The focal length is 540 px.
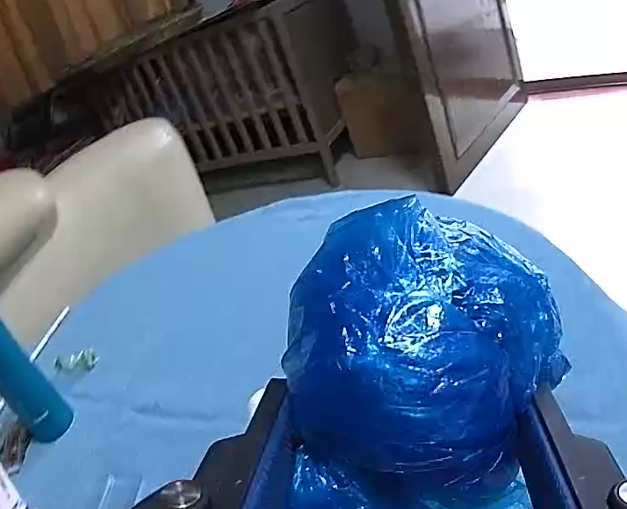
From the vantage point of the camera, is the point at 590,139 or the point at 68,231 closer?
the point at 68,231

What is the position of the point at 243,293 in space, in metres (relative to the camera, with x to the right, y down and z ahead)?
(-0.087, 0.048, 0.663)

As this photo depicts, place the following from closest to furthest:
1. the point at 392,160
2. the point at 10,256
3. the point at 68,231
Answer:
the point at 10,256 → the point at 68,231 → the point at 392,160

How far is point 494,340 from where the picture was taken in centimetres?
9.9

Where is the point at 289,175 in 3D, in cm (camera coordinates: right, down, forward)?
(-11.3, -35.4, 243.4)

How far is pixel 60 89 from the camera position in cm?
322.6

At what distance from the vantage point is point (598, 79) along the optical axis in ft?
7.470

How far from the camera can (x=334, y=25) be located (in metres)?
2.358

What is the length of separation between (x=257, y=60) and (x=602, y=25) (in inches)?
68.32

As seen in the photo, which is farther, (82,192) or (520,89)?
(520,89)

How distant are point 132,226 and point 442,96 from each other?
1241 millimetres

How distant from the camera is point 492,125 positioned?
216.2 cm

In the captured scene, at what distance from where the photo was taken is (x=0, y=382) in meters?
0.525

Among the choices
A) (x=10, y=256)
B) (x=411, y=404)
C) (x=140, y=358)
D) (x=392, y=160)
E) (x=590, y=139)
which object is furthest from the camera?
(x=392, y=160)

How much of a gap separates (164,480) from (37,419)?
0.205 meters

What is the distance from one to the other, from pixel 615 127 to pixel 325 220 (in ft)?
5.792

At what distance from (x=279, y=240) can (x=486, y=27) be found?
70.67 inches

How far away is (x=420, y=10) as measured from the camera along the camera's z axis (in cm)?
167.0

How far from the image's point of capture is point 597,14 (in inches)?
89.26

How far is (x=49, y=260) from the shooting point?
2.908 feet

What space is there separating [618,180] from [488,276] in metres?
1.841

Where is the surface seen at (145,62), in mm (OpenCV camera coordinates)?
(-815, -887, 2350)

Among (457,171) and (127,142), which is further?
(457,171)
